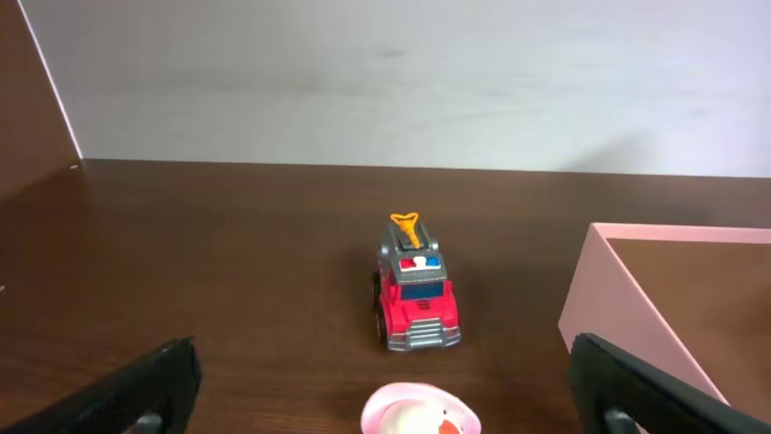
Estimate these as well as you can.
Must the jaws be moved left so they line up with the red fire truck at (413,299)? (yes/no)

no

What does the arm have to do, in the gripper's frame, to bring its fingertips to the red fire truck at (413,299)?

right: 21 mm; down: 114 mm; forward: 169 mm

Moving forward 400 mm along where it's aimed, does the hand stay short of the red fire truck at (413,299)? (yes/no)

no

